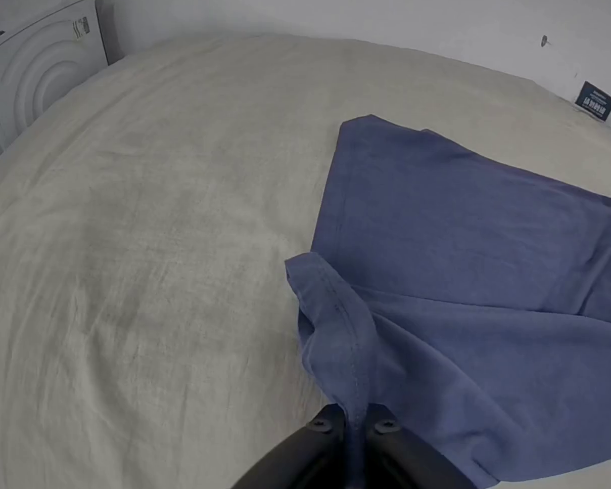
Question: Give me the range from the camera to the spot at (450, 226).
Answer: 9.0 inches

Question: So how far away from us is the spot at (438, 128) in this picture?
Answer: 13.4 inches

Question: If I'm looking through this camera, how far away is the spot at (350, 249)?
Answer: 8.5 inches

Question: From where this photo was taken, how far away is the spot at (449, 203)?
Answer: 9.7 inches

Question: Give me the direct distance from the spot at (184, 207) to the spot at (350, 249).
Answer: 6.1 inches

